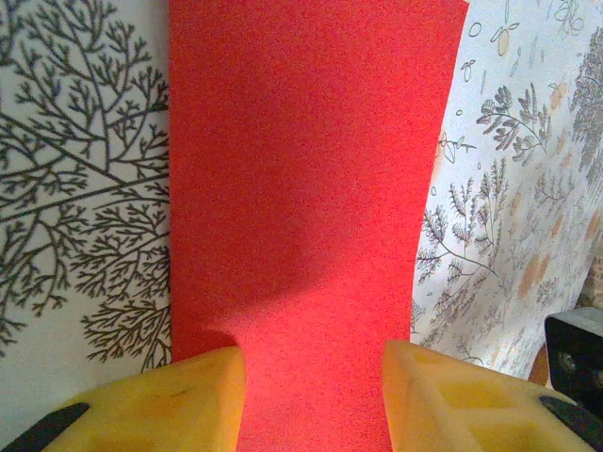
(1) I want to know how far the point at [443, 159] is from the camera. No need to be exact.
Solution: 14 centimetres.
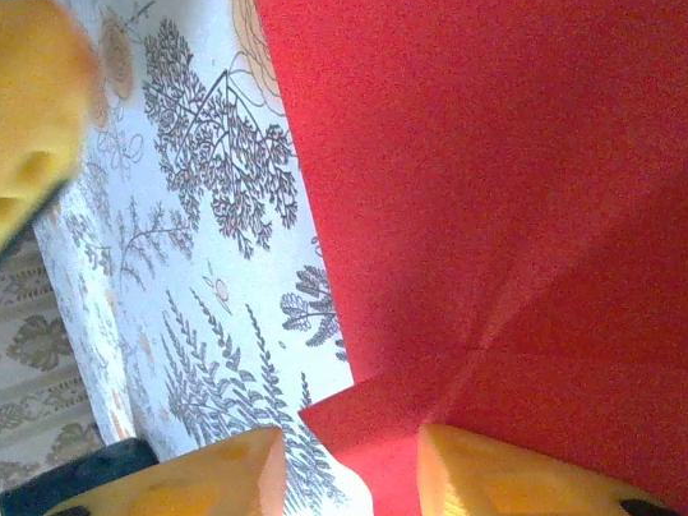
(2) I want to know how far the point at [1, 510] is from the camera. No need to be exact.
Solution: 29 centimetres.
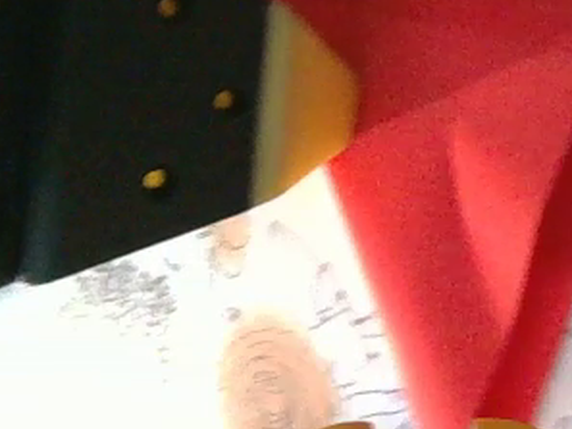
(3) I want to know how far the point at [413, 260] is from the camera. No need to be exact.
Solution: 15 centimetres.
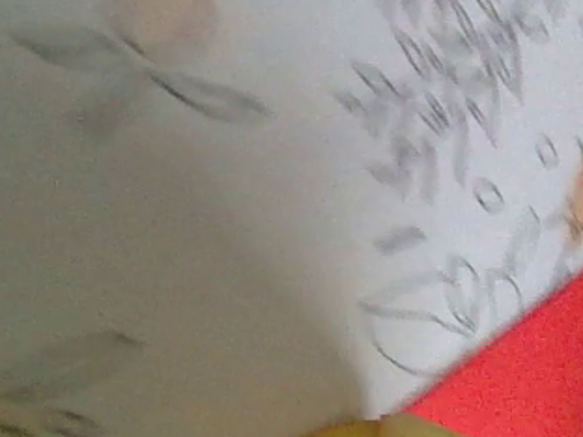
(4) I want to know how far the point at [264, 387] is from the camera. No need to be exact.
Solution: 8 centimetres.
